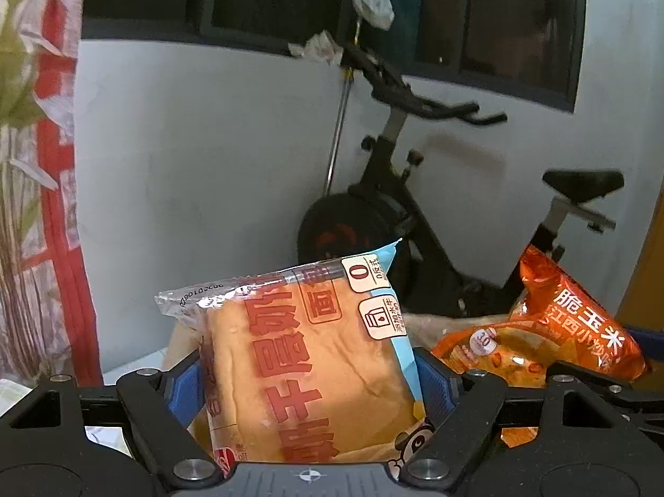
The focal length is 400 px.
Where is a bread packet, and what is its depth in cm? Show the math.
Pixel: (313, 367)
Endpoints: (204, 391), (410, 347)
Size in the image = √((410 - 204)² + (391 - 347)²) = 211 px
Actual size ≈ 6.6 cm
Depth = focal length · actual size / size in the image = 400 · 6.6 / 211 = 12.5 cm
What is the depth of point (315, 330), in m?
0.124
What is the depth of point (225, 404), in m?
0.110
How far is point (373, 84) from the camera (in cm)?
103.6
